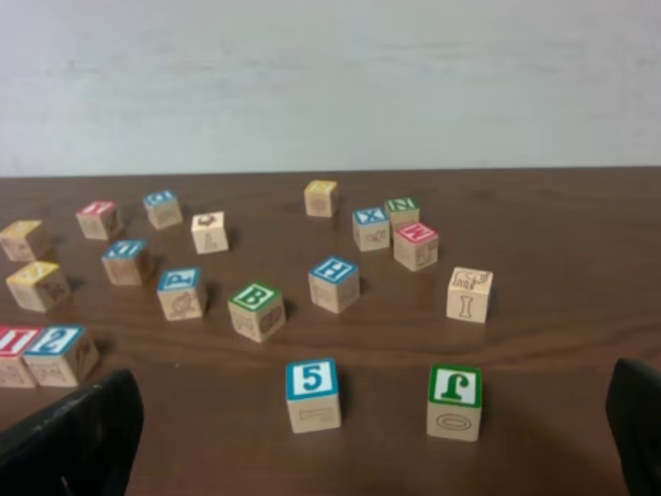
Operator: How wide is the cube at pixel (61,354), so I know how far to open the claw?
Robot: Roughly 4.7 cm.
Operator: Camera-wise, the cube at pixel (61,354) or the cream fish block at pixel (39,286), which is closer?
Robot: The cube.
